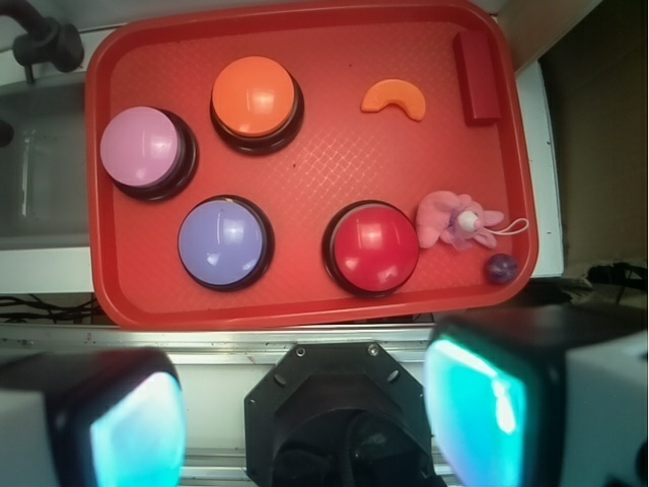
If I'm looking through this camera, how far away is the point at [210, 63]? 0.330 metres
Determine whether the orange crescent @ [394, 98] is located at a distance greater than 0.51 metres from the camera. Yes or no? no
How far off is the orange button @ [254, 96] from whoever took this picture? 0.292 metres
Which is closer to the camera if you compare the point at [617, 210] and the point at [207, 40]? the point at [617, 210]
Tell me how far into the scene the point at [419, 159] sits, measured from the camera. 0.323 metres
